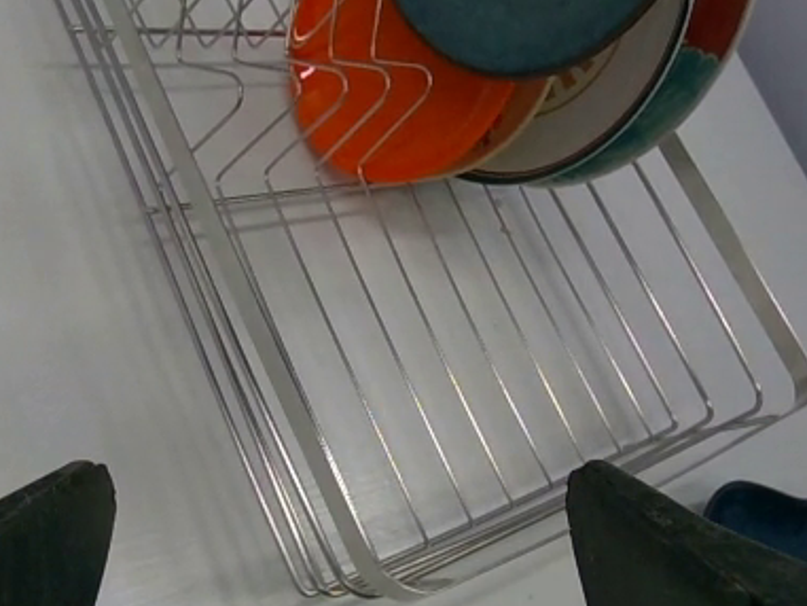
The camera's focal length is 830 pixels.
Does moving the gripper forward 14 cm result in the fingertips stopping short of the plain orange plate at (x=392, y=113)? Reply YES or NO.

YES.

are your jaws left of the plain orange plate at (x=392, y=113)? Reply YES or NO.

YES.

